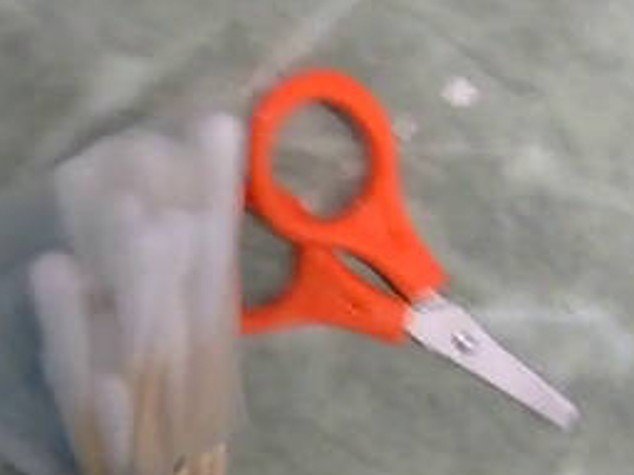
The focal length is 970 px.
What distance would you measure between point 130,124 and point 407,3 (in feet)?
0.15

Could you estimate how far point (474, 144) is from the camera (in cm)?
16.6

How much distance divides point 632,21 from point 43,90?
0.10 m

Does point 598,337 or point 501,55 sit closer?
point 501,55

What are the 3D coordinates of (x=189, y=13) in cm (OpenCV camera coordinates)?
(-1.8, -3.1, 14.0)

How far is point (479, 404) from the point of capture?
18.3 cm

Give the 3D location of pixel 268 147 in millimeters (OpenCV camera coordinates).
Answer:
(-8, -13, 148)

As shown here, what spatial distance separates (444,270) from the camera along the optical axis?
17.1cm

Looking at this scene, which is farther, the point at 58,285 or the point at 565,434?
the point at 565,434

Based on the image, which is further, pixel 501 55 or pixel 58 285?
pixel 501 55

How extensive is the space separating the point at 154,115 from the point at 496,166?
0.06 metres

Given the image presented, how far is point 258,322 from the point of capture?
15.6 centimetres

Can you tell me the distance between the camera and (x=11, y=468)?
0.14 meters

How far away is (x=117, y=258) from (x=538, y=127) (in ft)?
0.25

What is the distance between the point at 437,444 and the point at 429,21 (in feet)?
0.24

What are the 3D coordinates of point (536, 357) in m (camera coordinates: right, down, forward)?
(0.040, 0.022, 0.185)

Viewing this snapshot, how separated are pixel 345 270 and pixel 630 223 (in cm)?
5.7

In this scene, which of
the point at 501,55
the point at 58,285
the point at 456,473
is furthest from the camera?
the point at 456,473

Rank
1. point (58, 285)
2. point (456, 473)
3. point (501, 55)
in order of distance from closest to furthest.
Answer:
point (58, 285), point (501, 55), point (456, 473)

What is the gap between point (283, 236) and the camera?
6.05 inches

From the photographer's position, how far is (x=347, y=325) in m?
0.16

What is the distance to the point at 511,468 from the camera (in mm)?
191

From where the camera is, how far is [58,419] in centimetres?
13.4
